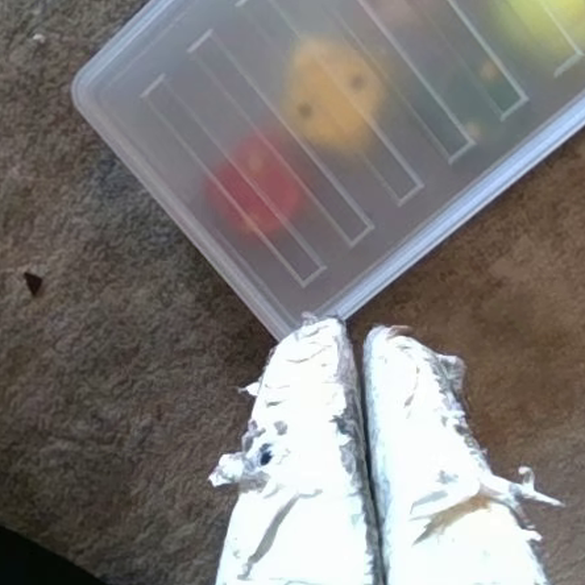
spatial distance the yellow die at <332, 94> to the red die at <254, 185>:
6 centimetres
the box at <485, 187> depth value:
43 centimetres
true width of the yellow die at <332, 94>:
5 centimetres
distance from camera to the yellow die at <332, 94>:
44 centimetres
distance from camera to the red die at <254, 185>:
46 centimetres
